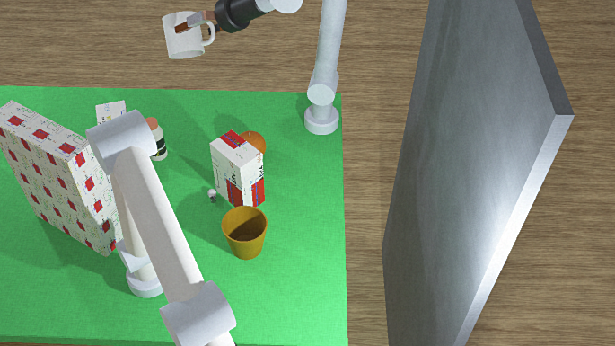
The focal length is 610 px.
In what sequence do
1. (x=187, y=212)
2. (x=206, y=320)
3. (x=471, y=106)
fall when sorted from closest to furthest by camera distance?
1. (x=206, y=320)
2. (x=471, y=106)
3. (x=187, y=212)

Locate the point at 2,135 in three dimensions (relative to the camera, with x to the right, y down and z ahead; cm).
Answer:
(-55.1, -6.8, 108.9)

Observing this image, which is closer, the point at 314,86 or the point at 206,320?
the point at 206,320

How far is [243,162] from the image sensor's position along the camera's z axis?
1201 millimetres

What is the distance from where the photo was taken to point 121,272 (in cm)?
120.2

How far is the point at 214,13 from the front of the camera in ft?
4.11

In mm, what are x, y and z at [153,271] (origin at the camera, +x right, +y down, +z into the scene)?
(-291, 186, 1140)

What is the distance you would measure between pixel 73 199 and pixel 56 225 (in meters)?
0.19

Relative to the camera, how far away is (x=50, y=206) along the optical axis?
1.20 metres

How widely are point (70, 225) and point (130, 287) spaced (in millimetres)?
189

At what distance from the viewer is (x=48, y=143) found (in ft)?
3.42

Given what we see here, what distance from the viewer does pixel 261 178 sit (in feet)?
4.16

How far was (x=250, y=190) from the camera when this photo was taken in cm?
126.3

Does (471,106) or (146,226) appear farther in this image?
(471,106)

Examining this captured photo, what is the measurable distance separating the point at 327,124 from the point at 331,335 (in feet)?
1.72

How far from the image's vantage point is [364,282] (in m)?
2.01

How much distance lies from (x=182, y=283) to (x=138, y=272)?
463mm
